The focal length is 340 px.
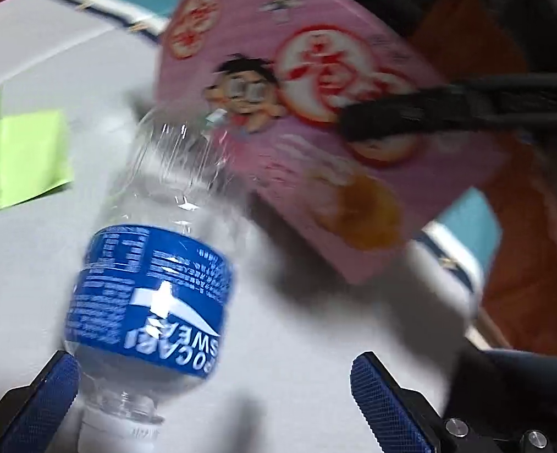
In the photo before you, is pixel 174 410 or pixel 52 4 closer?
pixel 174 410

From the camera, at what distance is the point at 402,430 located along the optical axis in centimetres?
7.4

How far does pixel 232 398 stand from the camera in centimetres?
14.5

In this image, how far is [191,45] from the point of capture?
16.5 cm

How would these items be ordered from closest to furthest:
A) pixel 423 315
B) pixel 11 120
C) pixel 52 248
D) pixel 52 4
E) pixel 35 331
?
pixel 35 331, pixel 52 248, pixel 11 120, pixel 423 315, pixel 52 4

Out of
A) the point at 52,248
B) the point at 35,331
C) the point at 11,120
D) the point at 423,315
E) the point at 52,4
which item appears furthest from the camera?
the point at 52,4

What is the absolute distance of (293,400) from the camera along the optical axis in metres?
0.157

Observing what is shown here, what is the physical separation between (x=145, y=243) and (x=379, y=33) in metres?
0.135

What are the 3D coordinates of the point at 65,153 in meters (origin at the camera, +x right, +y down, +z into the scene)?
(-0.123, -0.047, 0.168)

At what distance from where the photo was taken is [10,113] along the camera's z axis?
16.8cm

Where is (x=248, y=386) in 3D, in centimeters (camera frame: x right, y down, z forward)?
(-1.3, 7.7, 15.1)

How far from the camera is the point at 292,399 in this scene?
0.157 metres

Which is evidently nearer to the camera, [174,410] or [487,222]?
[174,410]

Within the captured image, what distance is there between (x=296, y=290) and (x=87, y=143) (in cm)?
15.4

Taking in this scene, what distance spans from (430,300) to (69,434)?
0.800 feet

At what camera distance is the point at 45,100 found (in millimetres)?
184

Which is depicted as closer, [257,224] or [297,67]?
[297,67]

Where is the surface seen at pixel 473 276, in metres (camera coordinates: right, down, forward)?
(0.183, 0.040, 0.274)

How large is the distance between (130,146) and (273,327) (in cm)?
13.7

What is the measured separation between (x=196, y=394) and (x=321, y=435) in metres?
0.072

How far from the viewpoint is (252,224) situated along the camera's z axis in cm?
19.8

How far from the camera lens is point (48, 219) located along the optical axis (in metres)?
0.148

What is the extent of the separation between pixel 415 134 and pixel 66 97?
0.218 metres
